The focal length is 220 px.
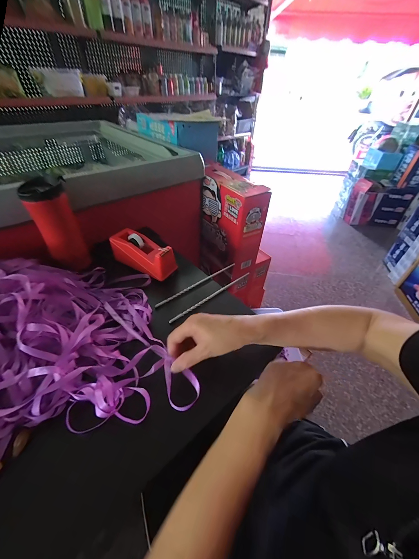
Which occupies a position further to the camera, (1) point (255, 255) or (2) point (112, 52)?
(2) point (112, 52)

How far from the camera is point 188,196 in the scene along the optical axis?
785 millimetres

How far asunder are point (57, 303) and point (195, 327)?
0.27m

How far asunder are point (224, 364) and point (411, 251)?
2141 mm

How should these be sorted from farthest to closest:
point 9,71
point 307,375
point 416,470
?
point 9,71, point 307,375, point 416,470

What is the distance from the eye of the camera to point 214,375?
337 mm

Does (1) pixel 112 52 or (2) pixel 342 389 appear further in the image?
(1) pixel 112 52

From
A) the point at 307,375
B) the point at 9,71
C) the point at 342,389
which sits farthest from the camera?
the point at 9,71

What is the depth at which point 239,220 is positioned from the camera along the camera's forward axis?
2.097 feet

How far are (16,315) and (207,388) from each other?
306mm

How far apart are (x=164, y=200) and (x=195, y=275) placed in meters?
0.41

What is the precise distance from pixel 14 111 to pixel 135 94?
3.527ft

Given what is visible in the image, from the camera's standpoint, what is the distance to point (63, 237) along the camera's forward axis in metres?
0.46

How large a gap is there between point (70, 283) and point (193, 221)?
0.54m

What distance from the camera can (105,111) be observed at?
2.08m

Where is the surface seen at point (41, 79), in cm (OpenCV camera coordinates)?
(-126.6, -150.4, 167.4)

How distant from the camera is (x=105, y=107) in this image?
2.05 metres

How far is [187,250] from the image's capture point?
94.9cm

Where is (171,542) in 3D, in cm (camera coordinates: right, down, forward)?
(-3.4, 23.4, 19.8)

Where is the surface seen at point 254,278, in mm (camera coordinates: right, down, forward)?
(185, -4, 911)

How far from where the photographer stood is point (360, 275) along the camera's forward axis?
76.29 inches

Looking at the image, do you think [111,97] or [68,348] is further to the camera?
[111,97]

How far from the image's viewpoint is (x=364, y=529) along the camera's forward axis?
0.19m
